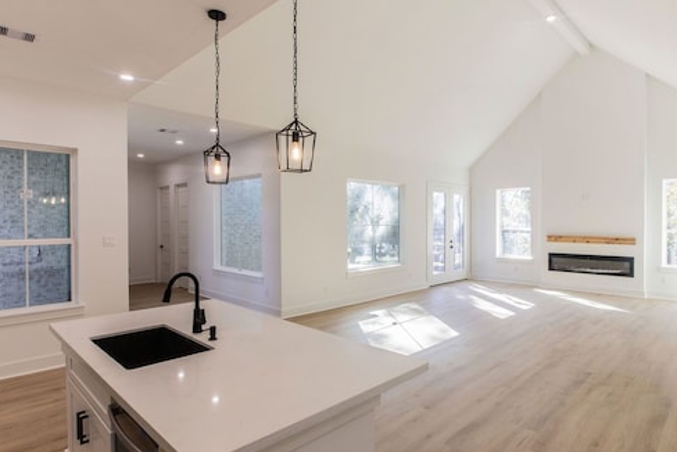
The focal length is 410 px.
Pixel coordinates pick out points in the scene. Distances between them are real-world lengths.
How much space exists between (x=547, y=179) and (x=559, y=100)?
154 centimetres

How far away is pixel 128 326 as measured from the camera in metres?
2.35

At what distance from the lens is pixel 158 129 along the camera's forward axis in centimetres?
599

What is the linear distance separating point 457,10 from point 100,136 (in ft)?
14.2

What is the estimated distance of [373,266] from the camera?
7.34m

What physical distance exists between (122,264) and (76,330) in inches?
98.7

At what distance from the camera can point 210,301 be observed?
2.90m

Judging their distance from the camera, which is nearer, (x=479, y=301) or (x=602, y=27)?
(x=602, y=27)

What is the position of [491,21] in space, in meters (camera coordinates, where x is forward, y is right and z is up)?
(5.52, 2.10, 2.79)

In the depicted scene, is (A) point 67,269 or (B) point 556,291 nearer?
(A) point 67,269

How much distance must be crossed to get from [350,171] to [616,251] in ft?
16.6

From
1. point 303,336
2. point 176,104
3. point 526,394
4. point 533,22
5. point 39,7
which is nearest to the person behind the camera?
point 303,336

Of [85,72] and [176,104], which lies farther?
[176,104]

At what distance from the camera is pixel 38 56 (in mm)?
3296

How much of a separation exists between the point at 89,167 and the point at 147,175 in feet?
17.6

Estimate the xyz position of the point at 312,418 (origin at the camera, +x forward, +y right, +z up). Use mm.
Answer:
(1282, -75, -592)

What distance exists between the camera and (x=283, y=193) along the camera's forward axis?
5.87 m

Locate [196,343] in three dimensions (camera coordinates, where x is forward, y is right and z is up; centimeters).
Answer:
(207, -68, -57)

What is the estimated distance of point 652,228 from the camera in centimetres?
694

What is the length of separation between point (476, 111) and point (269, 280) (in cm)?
476

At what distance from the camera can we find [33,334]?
413cm

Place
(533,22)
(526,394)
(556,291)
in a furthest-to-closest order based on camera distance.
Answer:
(556,291)
(533,22)
(526,394)

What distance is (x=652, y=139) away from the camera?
6905 mm
